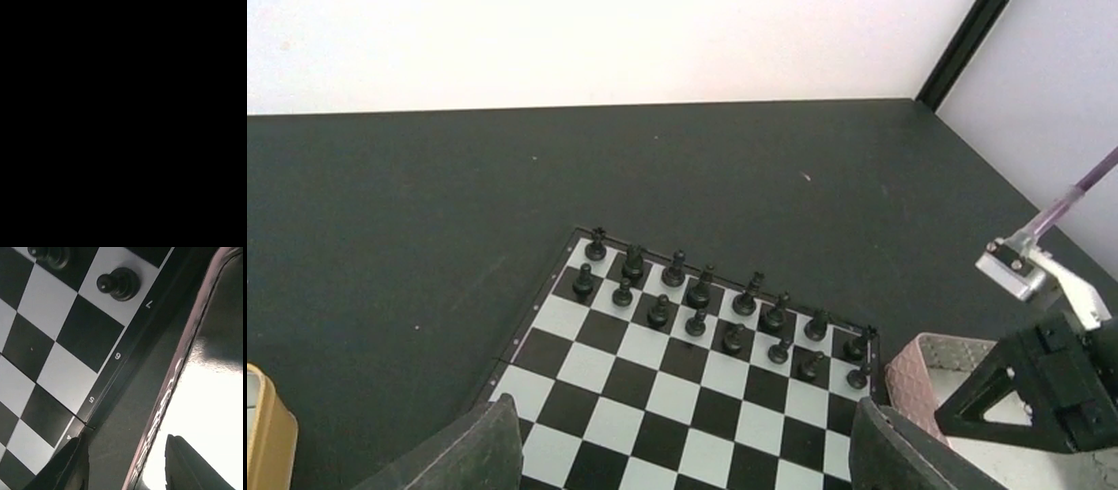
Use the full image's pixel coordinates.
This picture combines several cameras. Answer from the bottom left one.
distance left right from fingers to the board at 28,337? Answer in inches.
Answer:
2.3 in left
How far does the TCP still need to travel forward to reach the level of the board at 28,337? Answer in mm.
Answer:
around 74 mm
